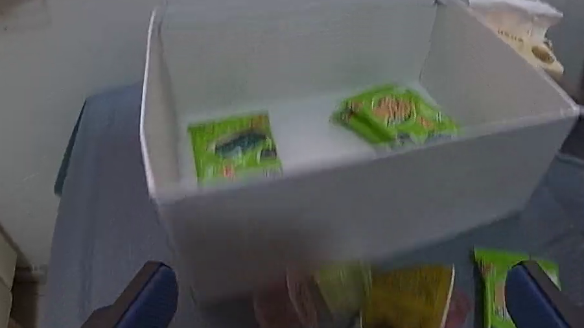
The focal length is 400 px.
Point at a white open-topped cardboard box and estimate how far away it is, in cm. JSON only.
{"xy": [345, 201], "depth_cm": 21.7}
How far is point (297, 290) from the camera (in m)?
0.234
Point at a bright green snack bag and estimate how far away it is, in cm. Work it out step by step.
Location: (238, 146)
Edges: (194, 157), (273, 141)
Size in the image = √((273 − 194)² + (157 − 141)²) = 81 px
Actual size ≈ 7.1 cm
Depth = focal length × actual size / size in the image = 400 × 7.1 / 81 = 35.1 cm
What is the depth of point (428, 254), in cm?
29.8
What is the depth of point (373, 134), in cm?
36.1
